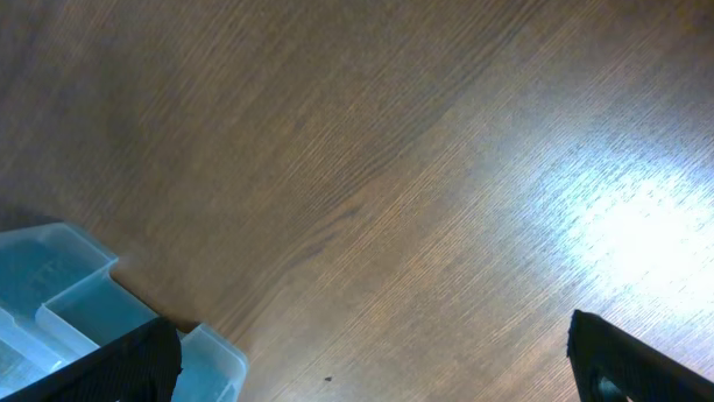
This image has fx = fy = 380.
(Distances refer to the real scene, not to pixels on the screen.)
point (304, 359)–point (457, 70) distance ... 31.0 cm
distance point (532, 255) to point (513, 213) ... 4.5 cm
closest between point (580, 336) and point (513, 213) ... point (580, 336)
point (451, 305) distance from point (645, 164) ... 21.2 cm
farther of point (304, 359) and point (457, 70) ... point (304, 359)
camera-to-point (645, 164) distance ... 32.7 cm
distance from camera to point (532, 255) ... 34.8 cm
